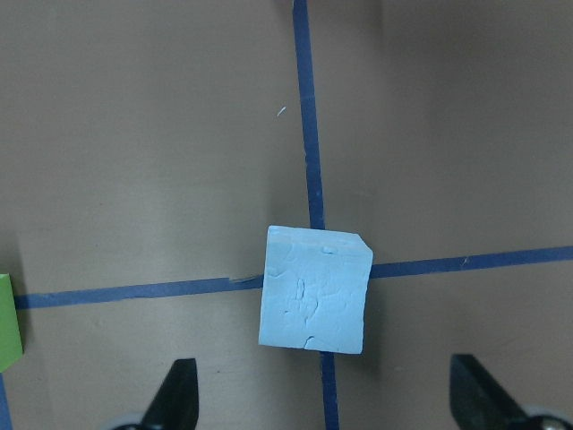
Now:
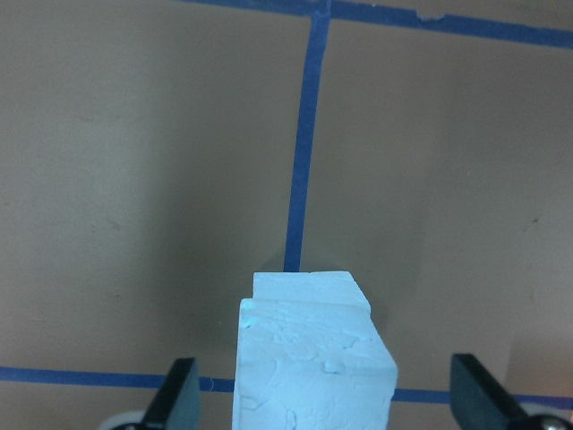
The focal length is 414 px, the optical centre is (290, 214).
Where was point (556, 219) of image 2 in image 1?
out of view
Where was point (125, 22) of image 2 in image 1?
[500, 270]
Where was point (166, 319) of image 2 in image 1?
out of view
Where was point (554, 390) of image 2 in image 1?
out of view
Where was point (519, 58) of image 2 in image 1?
out of view
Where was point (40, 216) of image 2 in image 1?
out of view
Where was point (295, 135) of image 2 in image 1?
out of view
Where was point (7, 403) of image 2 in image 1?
out of view
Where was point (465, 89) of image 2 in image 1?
out of view
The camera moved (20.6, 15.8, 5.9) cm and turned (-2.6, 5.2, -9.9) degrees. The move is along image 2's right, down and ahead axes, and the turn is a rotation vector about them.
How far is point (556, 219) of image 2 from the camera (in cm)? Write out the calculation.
Same point in image 1: out of view, so can't triangulate
Depth by eye ≈ 27.6 cm
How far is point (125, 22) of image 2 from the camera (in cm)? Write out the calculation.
Same point in image 1: (500, 270)
Lens distortion: small
Without the rotation = (500, 270) rotated by (2.6, -5.2, 9.9) degrees = (443, 280)
Disparity in x = 443 - 125 = 318 px
Pixels from centre = 443 - 290 = 153 px
Depth = (focal length × move right - pixels from centre × move ahead) / disparity = (414 × 20.6 - 153 × 5.9) / 318 = (8528.4 - 902.7) / 318 = 7625.7 / 318 = 24.0 cm
